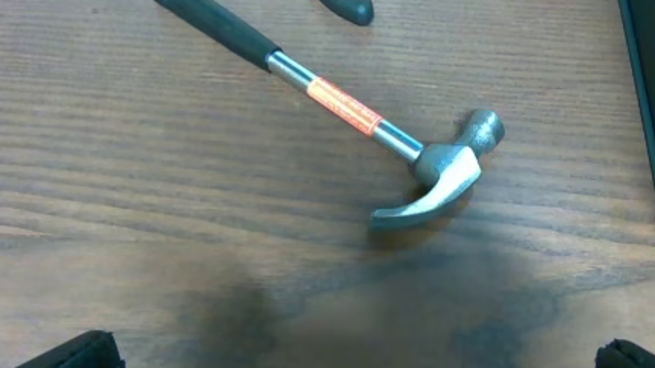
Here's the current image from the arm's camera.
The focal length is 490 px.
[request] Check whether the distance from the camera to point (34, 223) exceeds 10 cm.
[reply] yes
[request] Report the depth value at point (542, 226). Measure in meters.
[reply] 0.182 m
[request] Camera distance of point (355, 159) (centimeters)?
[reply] 20.2 cm
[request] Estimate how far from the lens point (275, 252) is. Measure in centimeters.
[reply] 18.6 cm
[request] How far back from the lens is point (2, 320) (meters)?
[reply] 0.182 m
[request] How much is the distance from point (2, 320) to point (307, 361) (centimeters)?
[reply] 11.1 cm
